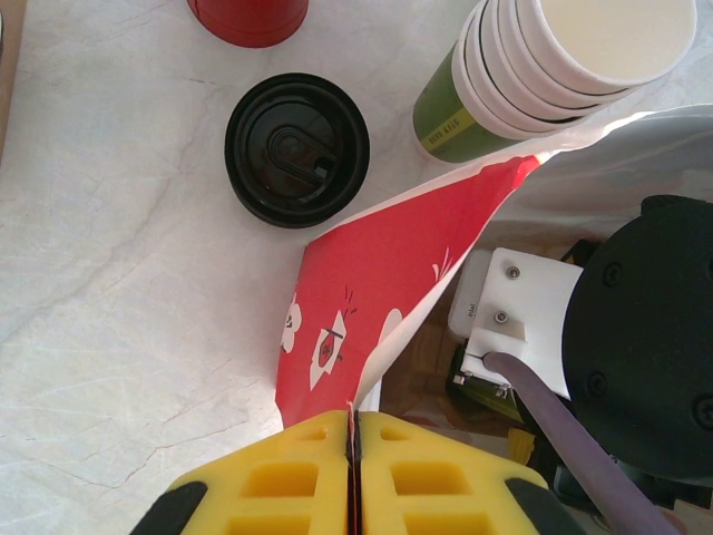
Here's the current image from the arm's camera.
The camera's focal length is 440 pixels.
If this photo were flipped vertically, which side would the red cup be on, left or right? left
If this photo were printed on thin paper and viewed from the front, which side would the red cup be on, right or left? left
